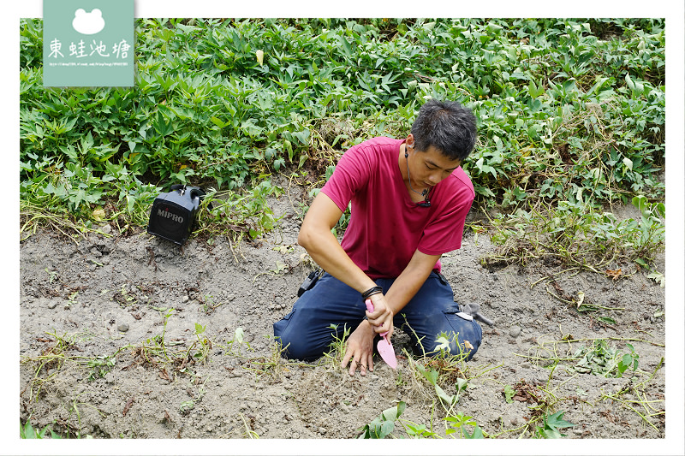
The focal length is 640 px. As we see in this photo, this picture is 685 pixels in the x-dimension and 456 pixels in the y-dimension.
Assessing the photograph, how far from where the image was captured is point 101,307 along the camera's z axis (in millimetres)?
2947

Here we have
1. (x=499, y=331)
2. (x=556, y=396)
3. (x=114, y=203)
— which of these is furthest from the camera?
(x=114, y=203)

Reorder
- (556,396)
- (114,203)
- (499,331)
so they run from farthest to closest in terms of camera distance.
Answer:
1. (114,203)
2. (499,331)
3. (556,396)

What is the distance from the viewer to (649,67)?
418 centimetres

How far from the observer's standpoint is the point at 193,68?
4.02 metres

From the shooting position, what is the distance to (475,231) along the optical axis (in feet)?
11.1

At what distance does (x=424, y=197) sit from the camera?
2484 mm

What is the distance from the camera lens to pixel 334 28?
4.42m

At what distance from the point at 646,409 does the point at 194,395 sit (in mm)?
1607

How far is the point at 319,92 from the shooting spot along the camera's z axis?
3.86m

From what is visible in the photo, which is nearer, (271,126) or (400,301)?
(400,301)

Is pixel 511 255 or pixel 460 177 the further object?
pixel 511 255

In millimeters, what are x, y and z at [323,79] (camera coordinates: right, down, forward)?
(-117, -906, 3883)

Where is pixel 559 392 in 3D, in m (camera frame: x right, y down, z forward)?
(0.80, 0.61, 2.36)

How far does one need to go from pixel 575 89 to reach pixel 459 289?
5.62 feet

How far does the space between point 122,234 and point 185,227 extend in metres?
0.37

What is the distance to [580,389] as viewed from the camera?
7.72 ft

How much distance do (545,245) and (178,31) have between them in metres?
2.67

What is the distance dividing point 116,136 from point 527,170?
2.33 m

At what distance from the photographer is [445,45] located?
161 inches

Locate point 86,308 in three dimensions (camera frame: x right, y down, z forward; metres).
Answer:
(-1.18, 0.37, 2.94)

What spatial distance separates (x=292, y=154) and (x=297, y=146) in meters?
0.07
